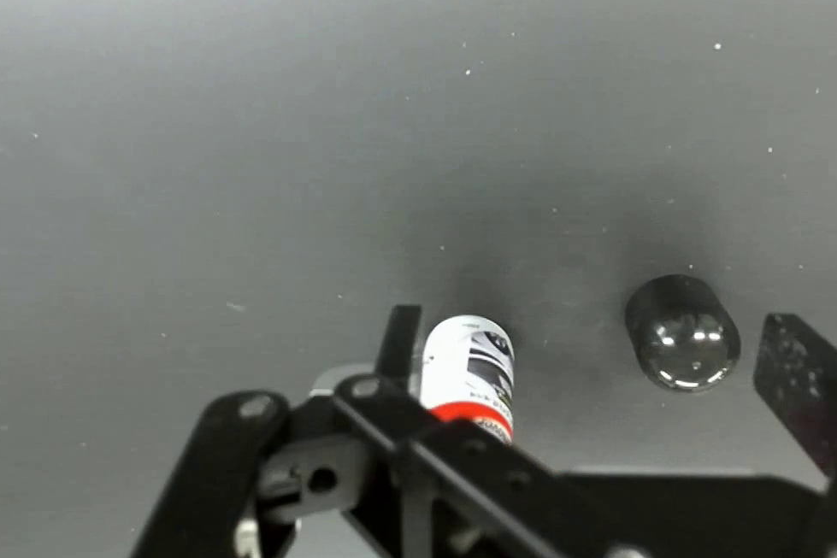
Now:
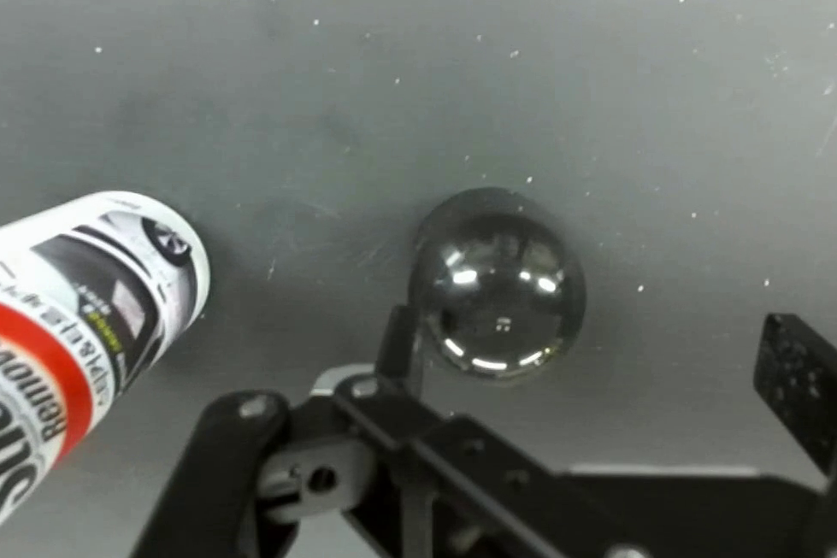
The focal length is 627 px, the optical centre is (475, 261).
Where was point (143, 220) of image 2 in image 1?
[485, 334]
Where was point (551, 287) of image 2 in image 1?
[717, 336]
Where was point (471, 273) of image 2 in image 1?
[672, 341]
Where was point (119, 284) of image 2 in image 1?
[500, 377]
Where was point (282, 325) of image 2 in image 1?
[555, 371]
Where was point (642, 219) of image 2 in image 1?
[766, 276]
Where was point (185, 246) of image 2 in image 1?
[504, 340]
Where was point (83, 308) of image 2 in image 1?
[498, 394]
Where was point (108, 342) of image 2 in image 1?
[509, 407]
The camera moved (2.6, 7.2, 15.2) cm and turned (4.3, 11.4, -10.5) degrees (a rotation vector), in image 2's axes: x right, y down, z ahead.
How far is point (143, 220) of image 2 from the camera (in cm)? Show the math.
In image 1: (485, 334)
Lens distortion: small
Without the rotation = (485, 334) rotated by (-4.3, -11.4, 10.5) degrees = (341, 373)
Parallax in x = 341 - 143 = 198 px
Pixels from centre = 341 - 475 = -134 px
Depth = (focal length * move right - pixels from centre * move ahead) / parallax = (627 * 2.6 - (-134) * 15.2) / 198 = (1630.2 - (-2036.8)) / 198 = 3667 / 198 = 18.5 cm
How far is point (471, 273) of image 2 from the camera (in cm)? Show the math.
In image 1: (672, 341)
Lens distortion: small
Without the rotation = (672, 341) rotated by (-4.3, -11.4, 10.5) degrees = (522, 408)
Parallax in y = 408 - 273 = 135 px
Pixels from centre = 408 - 261 = 147 px
Depth = (focal length * move down - pixels from centre * move ahead) / parallax = (627 * 7.2 - 147 * 15.2) / 135 = (4514.4 - 2234.4) / 135 = 2280 / 135 = 16.9 cm
